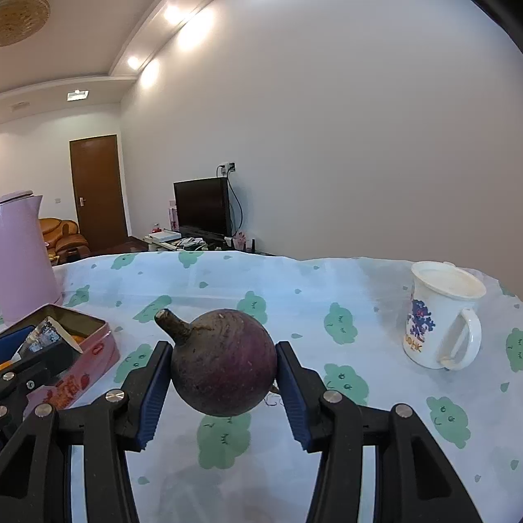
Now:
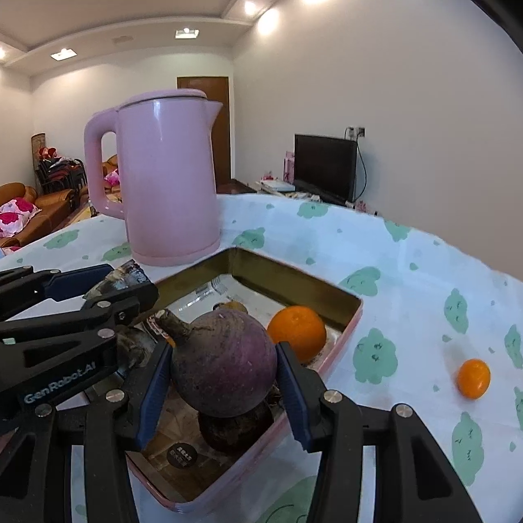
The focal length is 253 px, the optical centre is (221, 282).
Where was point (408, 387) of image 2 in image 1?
hidden
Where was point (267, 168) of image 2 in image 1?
[154, 221]
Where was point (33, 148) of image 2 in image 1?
out of view
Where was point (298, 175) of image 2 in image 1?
[182, 221]
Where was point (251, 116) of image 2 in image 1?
[138, 171]
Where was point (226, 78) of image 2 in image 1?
[114, 137]
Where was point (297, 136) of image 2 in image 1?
[175, 184]
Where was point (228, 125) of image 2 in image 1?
[119, 184]
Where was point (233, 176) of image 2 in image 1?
[130, 234]
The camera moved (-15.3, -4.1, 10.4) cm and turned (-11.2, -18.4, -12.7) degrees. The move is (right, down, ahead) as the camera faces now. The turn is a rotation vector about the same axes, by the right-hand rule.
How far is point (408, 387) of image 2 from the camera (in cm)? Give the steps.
In image 1: hidden, so can't triangulate
Estimated depth: about 15.4 cm
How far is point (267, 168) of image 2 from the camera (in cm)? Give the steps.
In image 1: (154, 221)
Lens distortion: too large to triangulate
Estimated depth: about 288.2 cm
